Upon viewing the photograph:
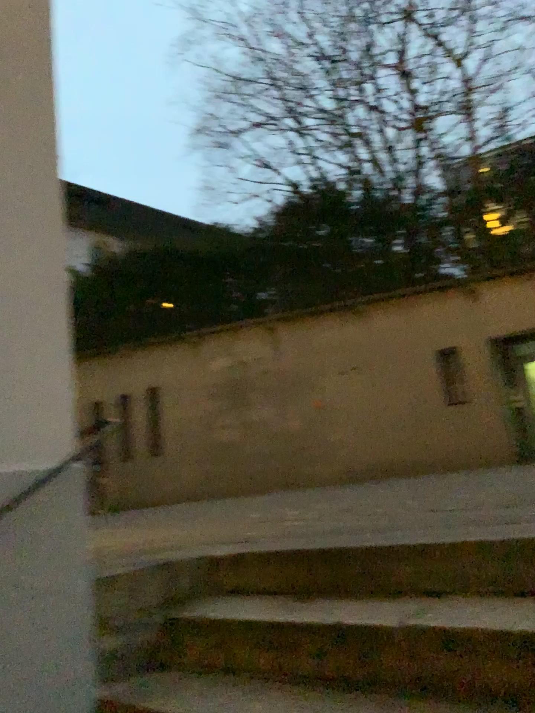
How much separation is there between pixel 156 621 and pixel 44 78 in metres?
1.97

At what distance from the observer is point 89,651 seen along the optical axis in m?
1.90

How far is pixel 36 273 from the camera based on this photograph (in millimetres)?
1998

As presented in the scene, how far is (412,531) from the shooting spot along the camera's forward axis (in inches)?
83.0

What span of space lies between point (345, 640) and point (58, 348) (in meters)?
1.27

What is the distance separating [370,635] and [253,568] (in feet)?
2.03

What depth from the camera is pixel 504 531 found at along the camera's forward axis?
5.83ft

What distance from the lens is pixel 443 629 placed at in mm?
1538

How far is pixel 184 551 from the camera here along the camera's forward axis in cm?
232

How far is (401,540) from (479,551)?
0.88 ft

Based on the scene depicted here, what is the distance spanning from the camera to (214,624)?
2.06 meters

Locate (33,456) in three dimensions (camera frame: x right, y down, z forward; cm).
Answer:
(-72, 34, 185)

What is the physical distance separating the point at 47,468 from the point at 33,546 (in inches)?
9.5

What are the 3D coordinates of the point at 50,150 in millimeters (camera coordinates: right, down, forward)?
(-777, -714, 2143)

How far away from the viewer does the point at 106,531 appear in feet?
8.23

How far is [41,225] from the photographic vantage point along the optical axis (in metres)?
2.06

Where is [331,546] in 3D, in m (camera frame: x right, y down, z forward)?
(0.22, 0.66, 2.01)
